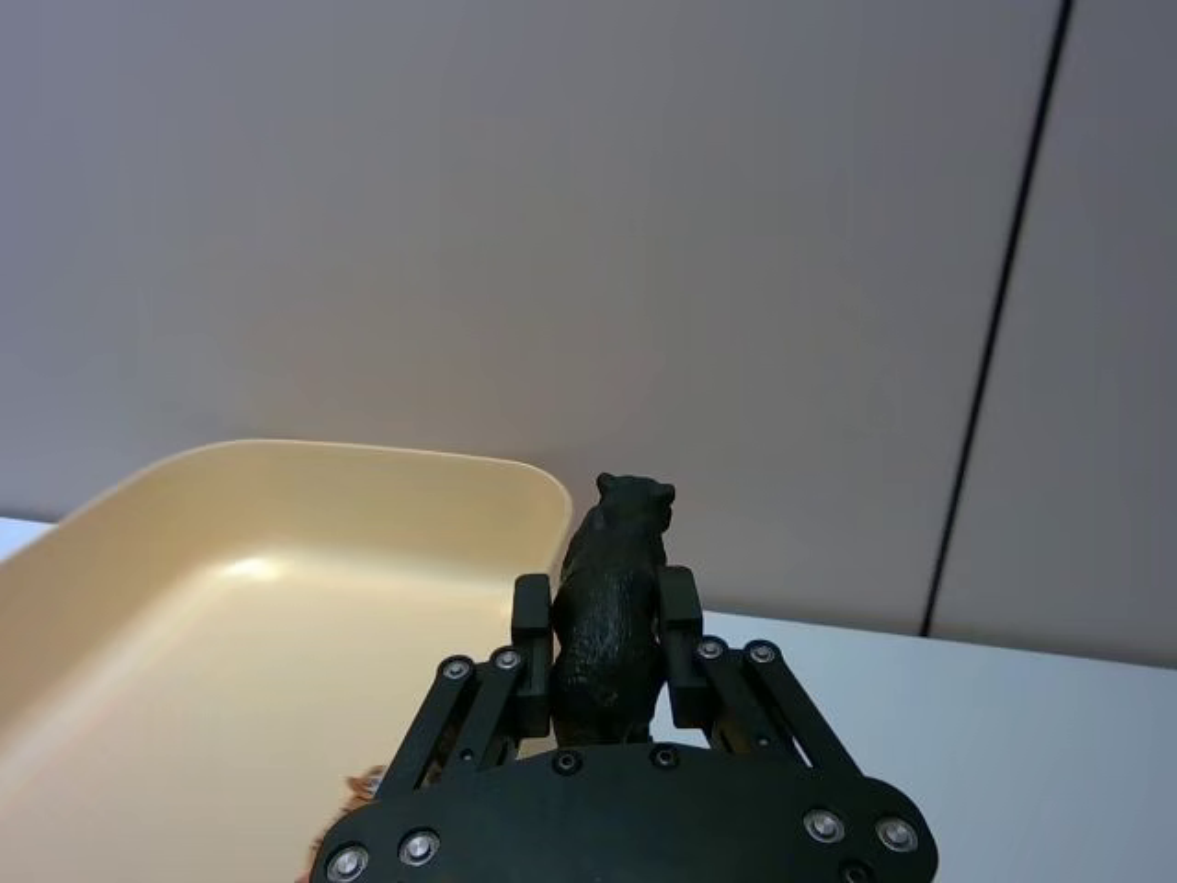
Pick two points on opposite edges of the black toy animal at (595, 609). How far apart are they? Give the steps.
True size ≈ 2.3 cm
Edge pixels: (554, 607), (657, 612)
Size in pixels = √((657 − 554)² + (612 − 607)²) = 103 px
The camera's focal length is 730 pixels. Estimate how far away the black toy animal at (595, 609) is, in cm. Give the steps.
Distance = focal length × true size ÷ size in pixels = 730 × 2.3 ÷ 103 = 16.3 cm
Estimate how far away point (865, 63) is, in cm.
27.6
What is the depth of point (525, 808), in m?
0.106
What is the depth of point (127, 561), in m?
0.386
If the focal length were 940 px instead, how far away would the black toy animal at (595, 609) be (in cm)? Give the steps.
Distance = focal length × true size ÷ size in pixels = 940 × 2.3 ÷ 103 = 21.0 cm
